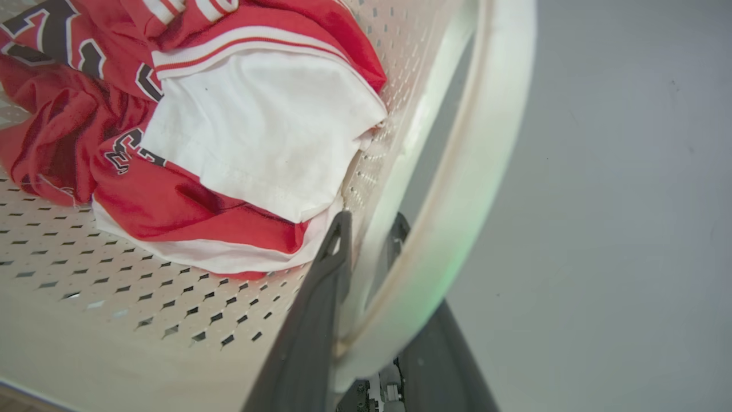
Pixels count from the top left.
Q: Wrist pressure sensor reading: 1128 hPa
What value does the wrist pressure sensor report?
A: The wrist pressure sensor reports 1128 hPa.
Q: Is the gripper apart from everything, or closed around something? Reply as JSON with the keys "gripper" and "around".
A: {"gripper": "closed around something", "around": "rim"}
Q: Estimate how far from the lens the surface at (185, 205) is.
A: 0.196 metres
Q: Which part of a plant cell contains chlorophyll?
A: The chloroplast
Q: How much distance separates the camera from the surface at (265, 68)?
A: 0.182 metres
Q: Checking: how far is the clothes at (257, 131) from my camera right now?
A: 0.185 metres
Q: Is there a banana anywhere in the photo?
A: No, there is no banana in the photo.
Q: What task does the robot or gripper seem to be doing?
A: It seems to be gripping a laundry basket by its rim, perhaps to move it.
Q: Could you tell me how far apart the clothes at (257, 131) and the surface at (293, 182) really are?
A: 0.041 metres
